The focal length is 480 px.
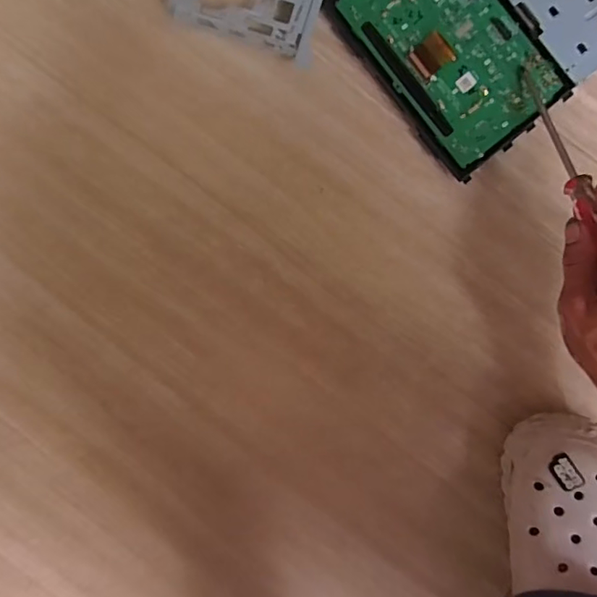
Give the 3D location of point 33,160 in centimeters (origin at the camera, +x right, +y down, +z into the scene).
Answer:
(-25.8, -13.4, 47.2)

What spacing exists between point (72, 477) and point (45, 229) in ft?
0.804

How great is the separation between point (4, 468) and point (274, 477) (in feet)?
0.879

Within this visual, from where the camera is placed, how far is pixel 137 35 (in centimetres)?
47.4

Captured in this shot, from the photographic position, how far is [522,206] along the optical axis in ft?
1.523

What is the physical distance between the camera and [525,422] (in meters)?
0.435

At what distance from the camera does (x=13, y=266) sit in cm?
46.9

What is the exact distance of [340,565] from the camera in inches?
17.88

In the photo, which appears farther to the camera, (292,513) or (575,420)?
(292,513)

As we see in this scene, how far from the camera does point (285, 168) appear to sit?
46.2 centimetres

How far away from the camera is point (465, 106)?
44.0 centimetres

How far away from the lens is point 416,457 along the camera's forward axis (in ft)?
1.468

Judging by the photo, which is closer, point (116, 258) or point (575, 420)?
point (575, 420)

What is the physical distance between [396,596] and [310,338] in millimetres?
258

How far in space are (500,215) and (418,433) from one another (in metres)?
0.219

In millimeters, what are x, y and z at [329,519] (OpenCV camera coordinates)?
(30, 214, 458)

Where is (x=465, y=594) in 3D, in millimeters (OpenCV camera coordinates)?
(159, 283, 454)

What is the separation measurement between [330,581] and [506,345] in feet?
0.918

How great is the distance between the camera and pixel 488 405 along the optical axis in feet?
1.465

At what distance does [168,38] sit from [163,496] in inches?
17.35
